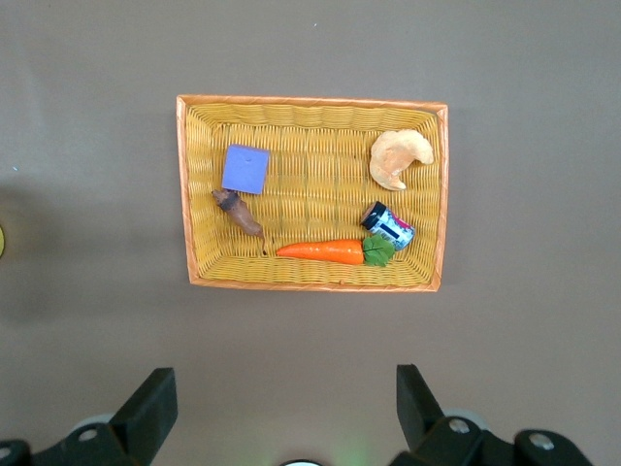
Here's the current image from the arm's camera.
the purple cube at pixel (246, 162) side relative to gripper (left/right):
Left
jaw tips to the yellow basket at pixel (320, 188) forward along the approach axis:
42.6 cm
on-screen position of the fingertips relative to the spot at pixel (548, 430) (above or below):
Above
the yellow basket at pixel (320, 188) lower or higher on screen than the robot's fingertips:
Higher
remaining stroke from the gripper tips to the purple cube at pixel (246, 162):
39.3 cm
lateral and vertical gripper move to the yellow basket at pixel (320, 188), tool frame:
Right: 2.7 cm and up: 8.1 cm
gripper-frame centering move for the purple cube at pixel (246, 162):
Left: 8.0 cm and up: 11.9 cm
